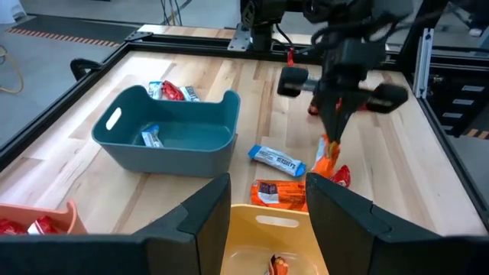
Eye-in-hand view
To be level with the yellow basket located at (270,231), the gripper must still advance 134 mm.
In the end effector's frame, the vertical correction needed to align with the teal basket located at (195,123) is 72 mm down.
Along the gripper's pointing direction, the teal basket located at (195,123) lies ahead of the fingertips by 344 mm.
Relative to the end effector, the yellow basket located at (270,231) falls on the right.
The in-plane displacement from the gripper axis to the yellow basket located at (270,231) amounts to 17 mm to the right and 141 mm down.
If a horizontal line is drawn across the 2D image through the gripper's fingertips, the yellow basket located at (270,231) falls below it.
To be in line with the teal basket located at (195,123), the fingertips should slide 105 mm to the left.
